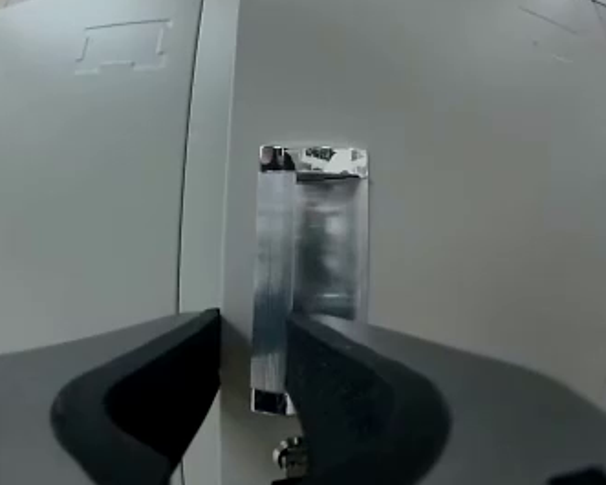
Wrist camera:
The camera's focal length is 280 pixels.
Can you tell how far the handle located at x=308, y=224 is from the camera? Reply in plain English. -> Depth: 5.2 inches.
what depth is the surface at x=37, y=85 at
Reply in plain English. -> It's 4.6 inches away.
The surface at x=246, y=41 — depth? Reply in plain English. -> It's about 4.7 inches away.
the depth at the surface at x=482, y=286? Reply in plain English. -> Estimated at 5.7 inches.
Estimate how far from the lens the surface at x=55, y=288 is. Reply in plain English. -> I'd say 5.1 inches.
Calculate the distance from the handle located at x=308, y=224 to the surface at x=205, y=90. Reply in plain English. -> roughly 3.6 inches
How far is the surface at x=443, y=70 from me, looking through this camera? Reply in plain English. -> The camera is 5.1 inches from the surface at x=443, y=70.
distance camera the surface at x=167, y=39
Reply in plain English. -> It's 4.8 inches away.
